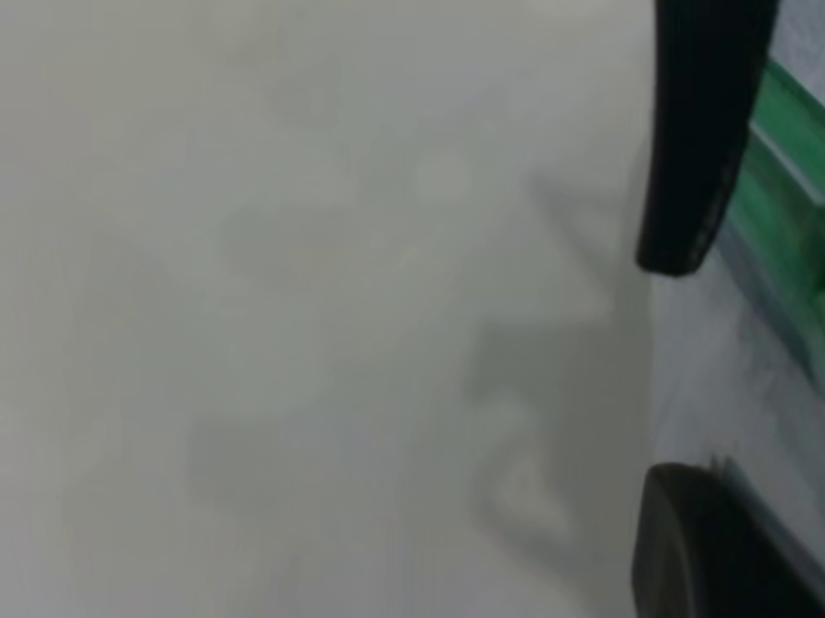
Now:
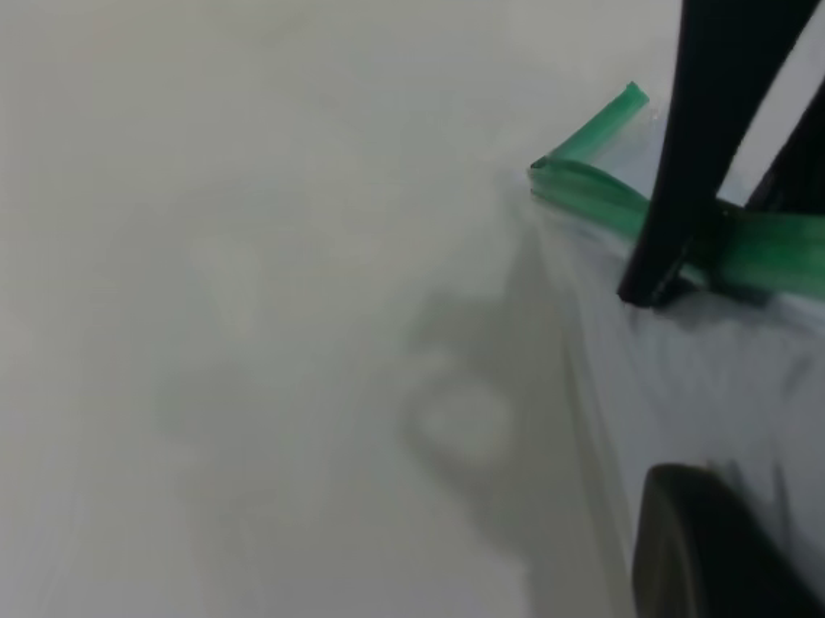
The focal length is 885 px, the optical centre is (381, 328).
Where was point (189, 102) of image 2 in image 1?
[121, 151]
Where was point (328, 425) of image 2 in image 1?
[311, 513]
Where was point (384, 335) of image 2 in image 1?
[367, 394]
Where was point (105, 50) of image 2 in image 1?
[26, 107]
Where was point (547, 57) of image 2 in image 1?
[521, 38]
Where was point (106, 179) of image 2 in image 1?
[36, 252]
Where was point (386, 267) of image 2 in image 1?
[361, 311]
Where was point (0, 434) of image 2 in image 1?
out of view
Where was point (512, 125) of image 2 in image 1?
[490, 123]
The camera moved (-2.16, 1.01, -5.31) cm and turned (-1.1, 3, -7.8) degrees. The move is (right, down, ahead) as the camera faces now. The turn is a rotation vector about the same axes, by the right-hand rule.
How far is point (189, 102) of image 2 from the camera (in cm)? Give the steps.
In image 1: (121, 151)
Lens distortion: small
With the camera's turn undone = (121, 151) rotated by (1.1, -3, 7.8) degrees = (97, 93)
Disparity in x = 97 - 189 = -92 px
Pixels from centre = 97 - 381 = -284 px
Depth = (focal length * move right - pixels from centre * move ahead) / disparity = (885 * (-2.16) - (-284) * (-5.31)) / (-92) = (-1911.6 - 1508.04) / (-92) = -3419.64 / (-92) = 37.2 cm
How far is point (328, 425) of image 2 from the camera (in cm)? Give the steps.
In image 1: (311, 513)
Lens distortion: small
With the camera's turn undone = (311, 513) rotated by (1.1, -3, 7.8) degrees = (241, 482)
Disparity in x = 241 - 328 = -87 px
Pixels from centre = 241 - 381 = -140 px
Depth = (focal length * move right - pixels from centre * move ahead) / disparity = (885 * (-2.16) - (-140) * (-5.31)) / (-87) = (-1911.6 - 743.4) / (-87) = -2655 / (-87) = 30.5 cm
